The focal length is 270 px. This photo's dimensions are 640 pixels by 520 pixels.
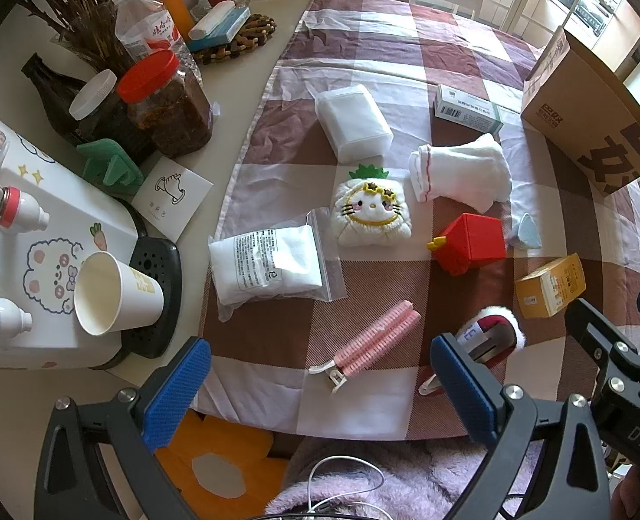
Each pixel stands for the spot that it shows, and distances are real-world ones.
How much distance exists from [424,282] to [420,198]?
85mm

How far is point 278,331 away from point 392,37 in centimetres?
48.7

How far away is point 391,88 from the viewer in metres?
0.300

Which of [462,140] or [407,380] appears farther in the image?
[462,140]

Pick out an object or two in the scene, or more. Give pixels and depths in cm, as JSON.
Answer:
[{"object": "pineapple cat plush", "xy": [372, 212], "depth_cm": 22.6}, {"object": "pink hair clip", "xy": [368, 342], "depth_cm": 21.4}]

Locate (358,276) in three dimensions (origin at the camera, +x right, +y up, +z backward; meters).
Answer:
(0.036, -0.016, -0.249)

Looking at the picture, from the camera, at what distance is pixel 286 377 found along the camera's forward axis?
0.759 ft

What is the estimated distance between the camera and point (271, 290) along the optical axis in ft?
0.724

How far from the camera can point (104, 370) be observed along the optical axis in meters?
0.239

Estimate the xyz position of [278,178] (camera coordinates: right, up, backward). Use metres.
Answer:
(-0.044, 0.087, -0.274)

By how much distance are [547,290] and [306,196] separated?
266mm

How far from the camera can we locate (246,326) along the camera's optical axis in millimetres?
243

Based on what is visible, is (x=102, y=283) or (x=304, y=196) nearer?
(x=102, y=283)

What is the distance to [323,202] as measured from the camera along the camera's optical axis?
0.267 metres

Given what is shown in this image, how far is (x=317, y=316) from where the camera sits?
0.798 ft

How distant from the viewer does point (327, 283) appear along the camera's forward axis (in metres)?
0.226

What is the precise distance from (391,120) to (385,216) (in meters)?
0.149

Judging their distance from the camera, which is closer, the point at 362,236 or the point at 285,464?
the point at 362,236
